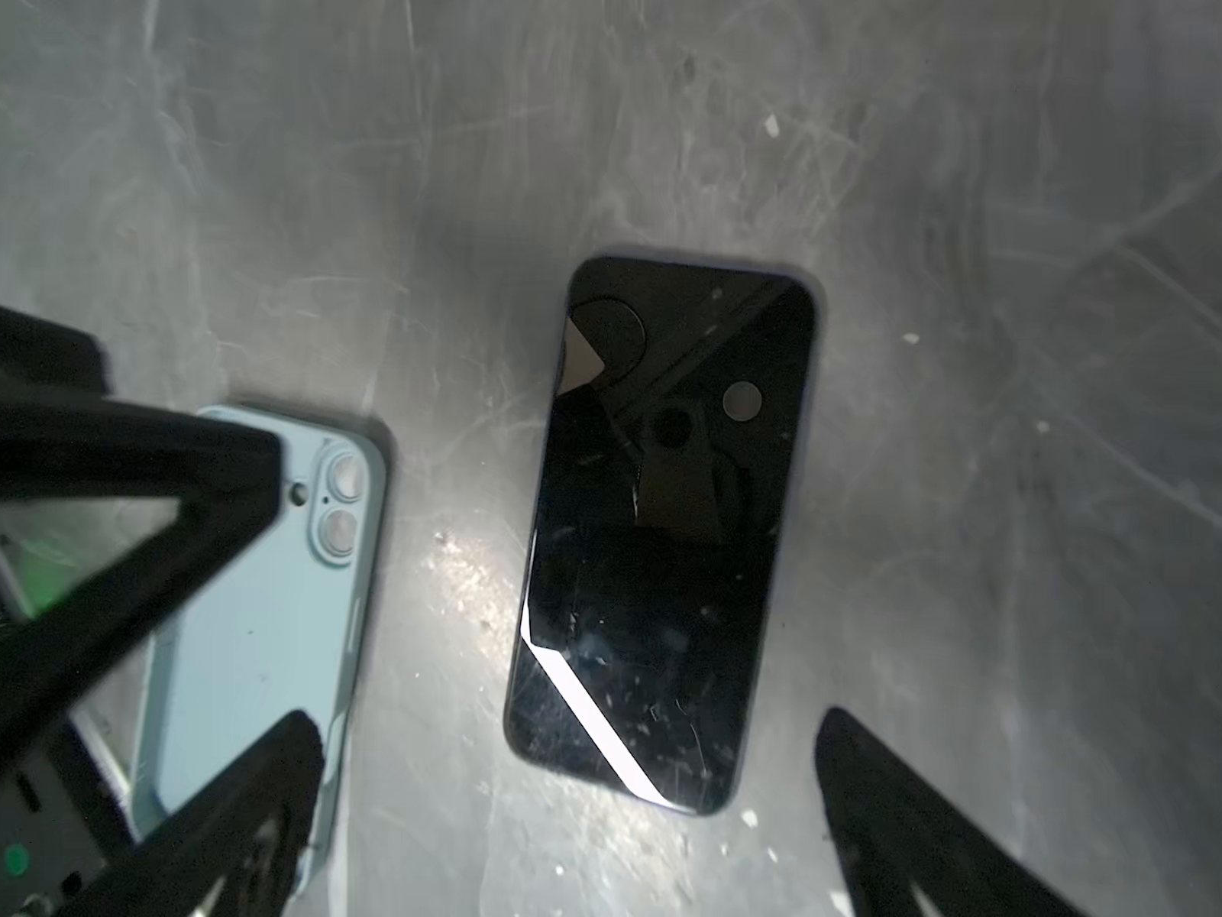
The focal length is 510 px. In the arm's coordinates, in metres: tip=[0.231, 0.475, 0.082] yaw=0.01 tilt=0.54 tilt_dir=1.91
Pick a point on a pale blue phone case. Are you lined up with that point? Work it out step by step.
Pale blue phone case: at (256, 647)
Going straight down, the gripper lands at: (591, 630)
Error right in the picture ≈ -0.116 m
Error up in the picture ≈ -0.011 m
Picture right, in the arm's axes = (cos(yaw), sin(yaw)) = (cos(0.01), sin(0.01)) = (1.000, 0.010)
Picture up, in the arm's axes = (-sin(yaw), cos(yaw)) = (-0.010, 1.000)
Move = error right × picture right + error up × picture up = -0.116 × (1.000, 0.010) + (-0.011) × (-0.010, 1.000) = (-0.116, -0.012) m
New position = tip + move = (0.231, 0.475) + (-0.116, -0.012) = (0.115, 0.463) m
Distance to move = √((-0.116)² + (-0.012)²) = 0.117 m
Lined up (within 0.02 m)? 0.117 ≥ 0.02, so no
